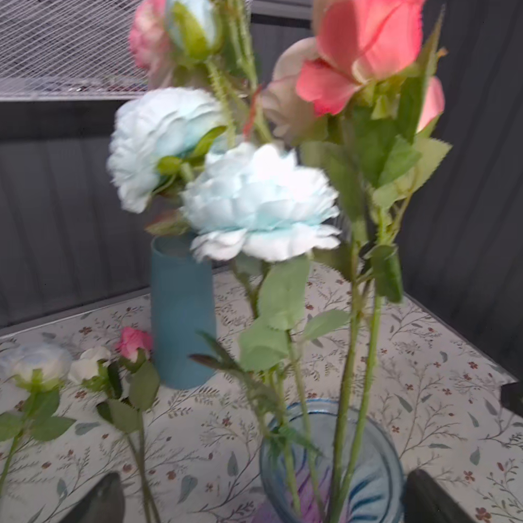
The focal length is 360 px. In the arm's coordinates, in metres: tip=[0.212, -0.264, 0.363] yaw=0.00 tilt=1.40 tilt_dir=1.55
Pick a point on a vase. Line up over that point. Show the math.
Vase: pixel (183, 307)
Spot straight below the gripper: below the image
Offset right in the image ≈ -0.077 m
Offset up in the image ≈ 0.310 m
Image right, in the arm's axes = (cos(yaw), sin(yaw)) = (cos(0.00), sin(0.00)) = (1.000, 0.000)
Image up, in the arm's axes = (-sin(yaw), cos(yaw)) = (0.000, 1.000)
Move = offset right × image right + offset up × image up = -0.077 × (1.000, 0.000) + 0.310 × (0.000, 1.000) = (-0.077, 0.310) m
New position = tip + move = (0.212, -0.264) + (-0.077, 0.310) = (0.135, 0.046) m
Length of the move = √((-0.077)² + 0.310²) = 0.319 m
Lined up before moving (within 0.02 m)? 0.319 ≥ 0.02, so no
